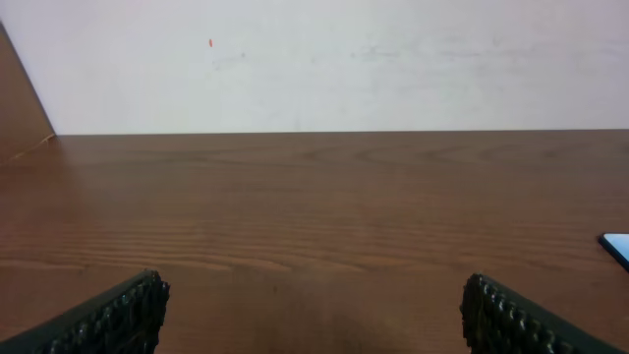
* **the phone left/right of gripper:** Right.
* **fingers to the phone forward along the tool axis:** 7.9 inches.
